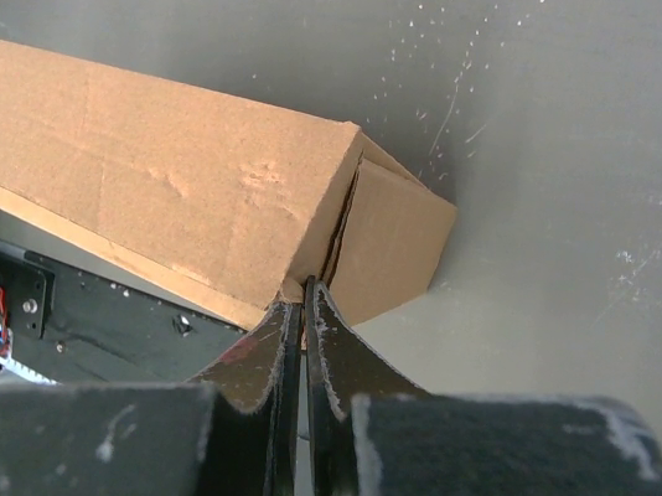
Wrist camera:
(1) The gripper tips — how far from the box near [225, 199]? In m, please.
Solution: 0.037
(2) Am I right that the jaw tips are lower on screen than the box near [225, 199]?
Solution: yes
